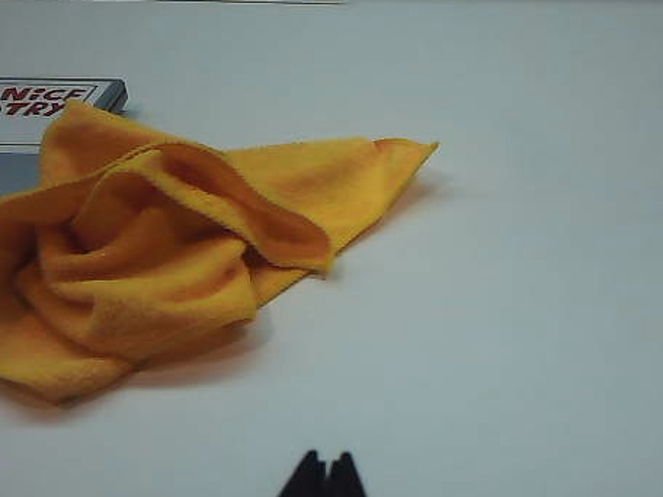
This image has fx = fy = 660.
Prompt: Find the rag and give the pixel.
Response: (151, 246)

Prompt: how far away is the point at (422, 21) from the camera in this shot
Measure in mm.
Response: about 557 millimeters

